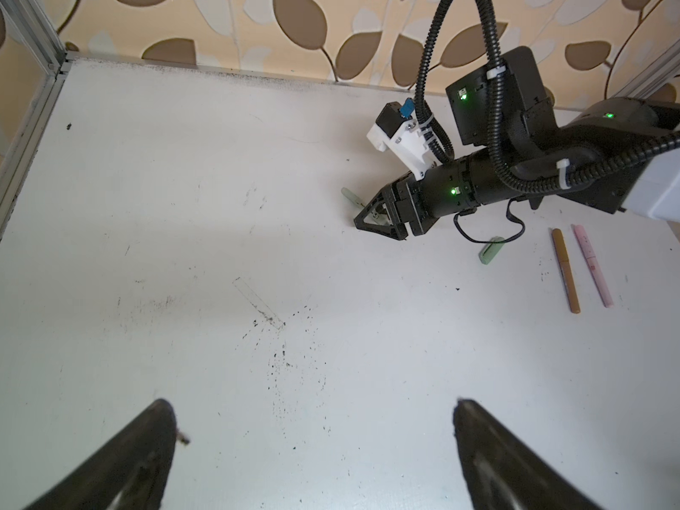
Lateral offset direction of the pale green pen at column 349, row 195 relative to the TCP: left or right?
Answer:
Right.
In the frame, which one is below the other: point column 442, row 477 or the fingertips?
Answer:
Point column 442, row 477 appears below the fingertips in the frame.
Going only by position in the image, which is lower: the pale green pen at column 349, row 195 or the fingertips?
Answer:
The fingertips are lower in the image.
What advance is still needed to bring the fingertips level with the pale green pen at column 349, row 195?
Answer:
Around 381 millimetres to go.
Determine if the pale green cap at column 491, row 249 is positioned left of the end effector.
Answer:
no
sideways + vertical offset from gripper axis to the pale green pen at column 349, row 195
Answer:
To line the gripper up with the pale green pen at column 349, row 195 in its own frame, it should move 53 millimetres to the right and 38 millimetres down.
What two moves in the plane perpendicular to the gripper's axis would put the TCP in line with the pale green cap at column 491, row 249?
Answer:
It's 275 millimetres to the right and 107 millimetres down in the gripper's frame.
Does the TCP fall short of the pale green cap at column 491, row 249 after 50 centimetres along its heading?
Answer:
no
